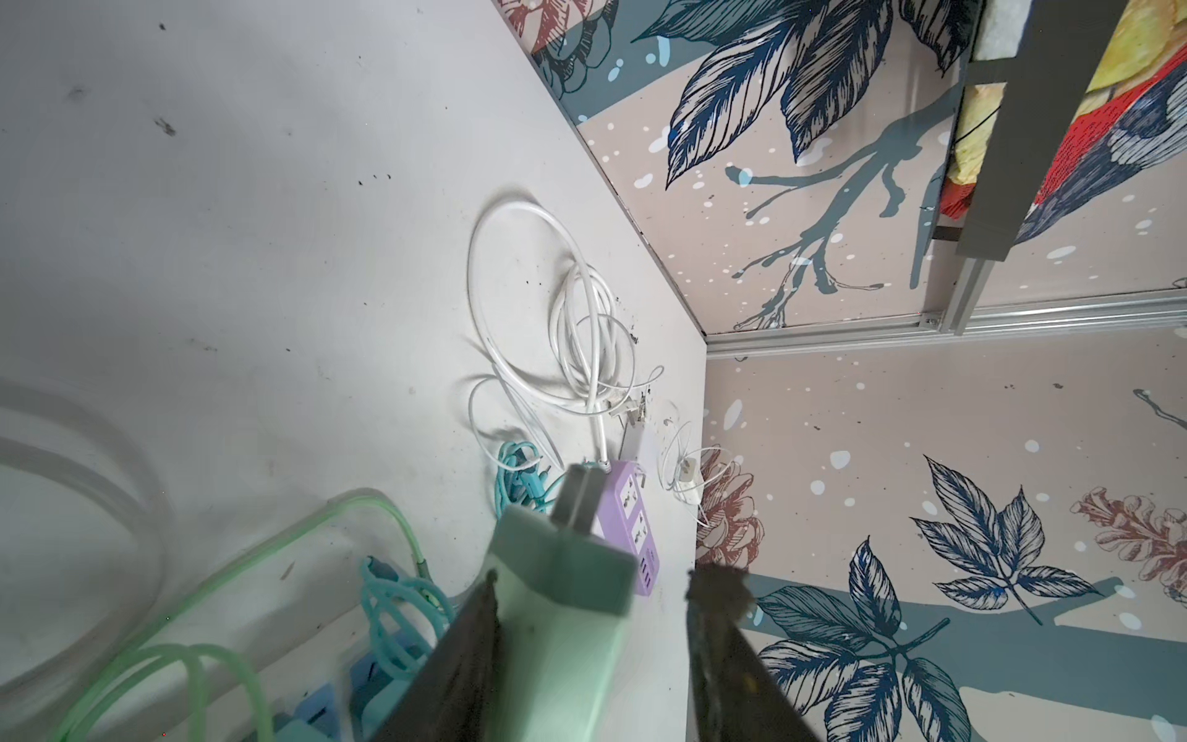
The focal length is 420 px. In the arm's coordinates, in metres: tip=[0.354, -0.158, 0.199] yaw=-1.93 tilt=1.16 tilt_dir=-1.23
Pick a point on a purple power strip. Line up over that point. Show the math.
Purple power strip: at (620, 508)
Spot straight below the gripper: (222, 524)
Offset right in the picture ≈ 0.329 m
Offset up in the picture ≈ -0.035 m (measured in the arm's xy plane; from this camera angle, the point appears above the landing spot)
Picture right, in the arm's axes = (cos(yaw), sin(yaw)) = (cos(-1.93), sin(-1.93)) = (-0.352, -0.936)
Picture up, in the arm's axes = (-sin(yaw), cos(yaw)) = (0.936, -0.352)
Move = offset right × picture right + offset up × picture up = 0.329 × (-0.352, -0.936) + (-0.035) × (0.936, -0.352) = (-0.149, -0.296) m
Target = tip + move = (0.354, -0.158) + (-0.149, -0.296) = (0.205, -0.454) m
Length of the move = √((-0.149)² + (-0.296)²) = 0.331 m
Already lined up (within 0.02 m)? 0.331 ≥ 0.02, so no
